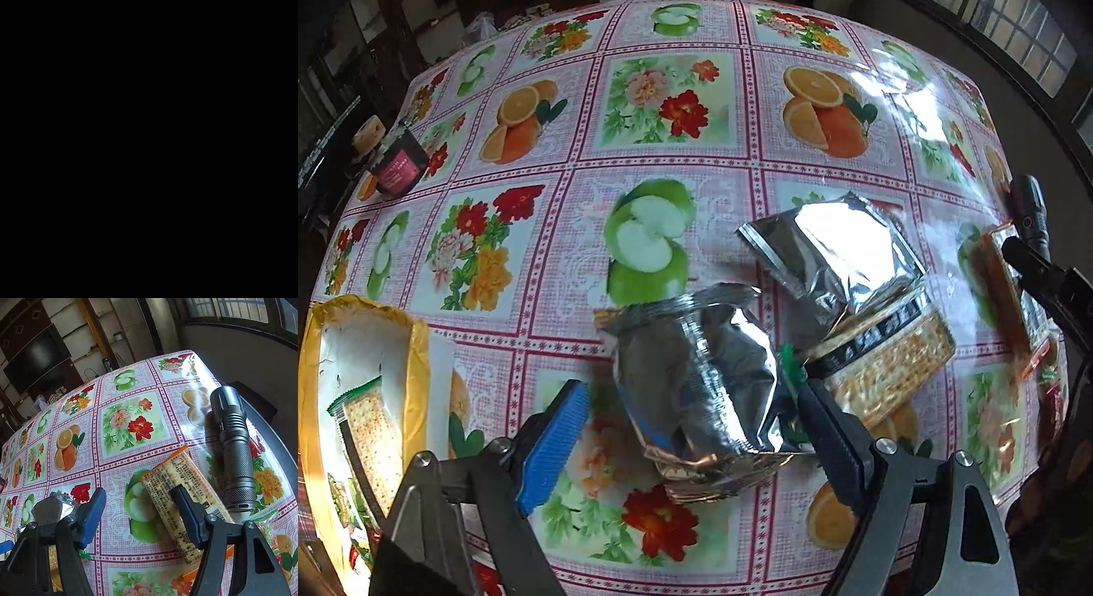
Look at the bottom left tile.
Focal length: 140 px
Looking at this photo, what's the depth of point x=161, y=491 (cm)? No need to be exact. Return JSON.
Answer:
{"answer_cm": 13}
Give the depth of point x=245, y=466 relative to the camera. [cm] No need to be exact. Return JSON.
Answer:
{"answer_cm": 11}
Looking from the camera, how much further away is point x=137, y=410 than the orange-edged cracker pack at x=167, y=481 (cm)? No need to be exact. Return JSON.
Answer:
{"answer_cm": 8}
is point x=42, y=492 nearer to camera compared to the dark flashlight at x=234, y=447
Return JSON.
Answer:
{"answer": false}
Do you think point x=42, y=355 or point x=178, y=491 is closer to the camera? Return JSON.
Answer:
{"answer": "point x=178, y=491"}
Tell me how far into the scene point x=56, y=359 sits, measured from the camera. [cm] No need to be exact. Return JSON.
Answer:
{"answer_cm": 145}
